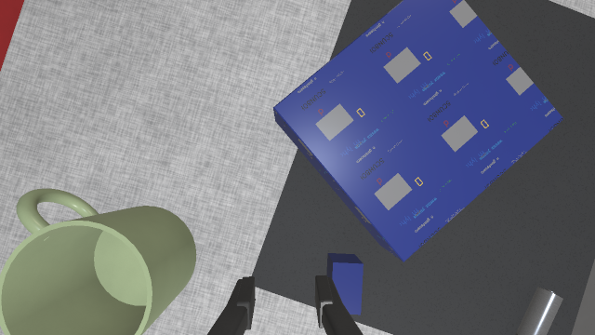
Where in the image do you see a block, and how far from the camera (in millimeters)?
[347,279], 234 millimeters

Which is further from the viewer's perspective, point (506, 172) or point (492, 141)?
point (506, 172)

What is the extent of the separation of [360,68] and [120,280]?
0.875 ft

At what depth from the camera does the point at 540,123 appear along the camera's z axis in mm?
218

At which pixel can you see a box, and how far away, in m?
[416, 119], 0.214 m

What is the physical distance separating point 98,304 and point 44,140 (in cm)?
15.0

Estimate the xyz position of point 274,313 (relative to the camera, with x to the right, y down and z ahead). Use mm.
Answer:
(-21, 131, 259)

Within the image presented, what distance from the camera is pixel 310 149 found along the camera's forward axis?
0.210 m

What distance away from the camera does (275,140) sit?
26.4 cm

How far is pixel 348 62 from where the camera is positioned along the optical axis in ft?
0.699

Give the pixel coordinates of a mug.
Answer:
(93, 269)

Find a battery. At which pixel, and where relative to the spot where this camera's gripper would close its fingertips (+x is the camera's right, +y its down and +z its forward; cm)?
(540,313), offset (22.0, 7.0, 11.4)

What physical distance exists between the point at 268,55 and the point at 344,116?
0.106 metres

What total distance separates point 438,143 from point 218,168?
0.183m

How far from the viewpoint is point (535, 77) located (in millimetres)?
276

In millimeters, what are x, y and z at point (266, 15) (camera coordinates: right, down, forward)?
(-29, -141, 267)

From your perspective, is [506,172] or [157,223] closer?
[157,223]

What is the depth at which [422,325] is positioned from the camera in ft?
0.867

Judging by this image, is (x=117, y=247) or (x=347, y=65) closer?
(x=347, y=65)

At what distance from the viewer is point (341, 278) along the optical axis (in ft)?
0.766

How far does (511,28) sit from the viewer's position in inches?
10.90
